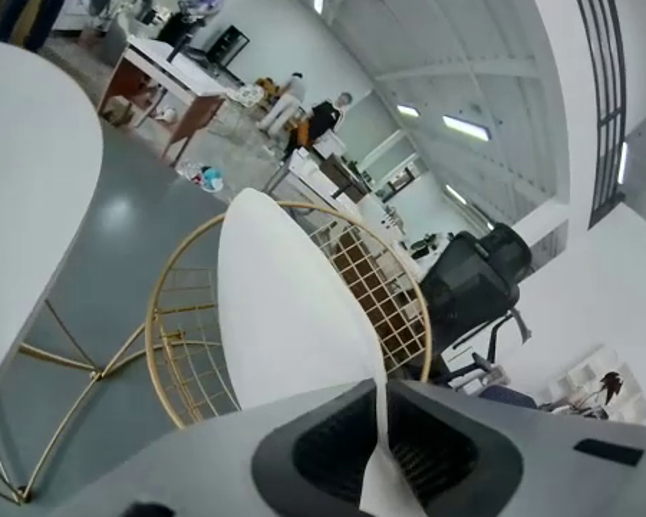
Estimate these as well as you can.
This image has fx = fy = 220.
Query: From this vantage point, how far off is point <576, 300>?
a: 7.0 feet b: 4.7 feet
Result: b: 4.7 feet
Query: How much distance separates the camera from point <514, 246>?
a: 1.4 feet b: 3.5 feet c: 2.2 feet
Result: c: 2.2 feet
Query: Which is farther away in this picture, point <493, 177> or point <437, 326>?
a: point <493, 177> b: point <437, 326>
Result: a: point <493, 177>
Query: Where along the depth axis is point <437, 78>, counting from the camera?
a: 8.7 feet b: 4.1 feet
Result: a: 8.7 feet
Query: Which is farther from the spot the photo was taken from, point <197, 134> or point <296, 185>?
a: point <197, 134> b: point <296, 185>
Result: a: point <197, 134>
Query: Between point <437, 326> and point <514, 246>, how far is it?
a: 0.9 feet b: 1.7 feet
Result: b: 1.7 feet
